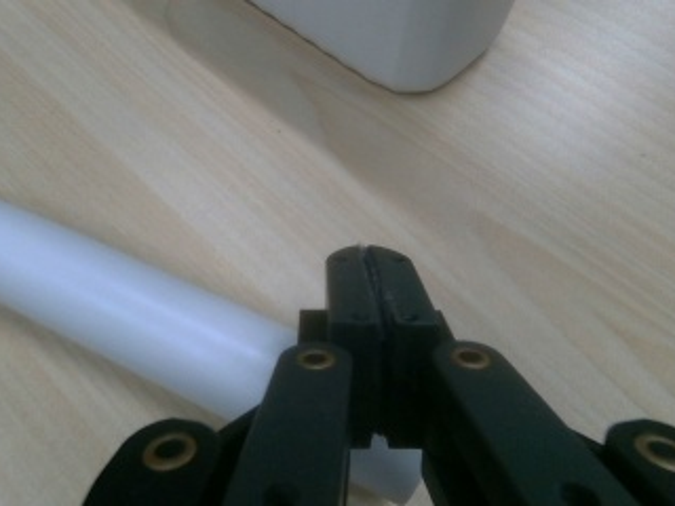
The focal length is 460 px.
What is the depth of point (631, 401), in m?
0.126
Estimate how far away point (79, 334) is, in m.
0.118
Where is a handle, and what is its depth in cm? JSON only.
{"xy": [89, 296], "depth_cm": 11.7}
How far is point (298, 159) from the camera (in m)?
0.157
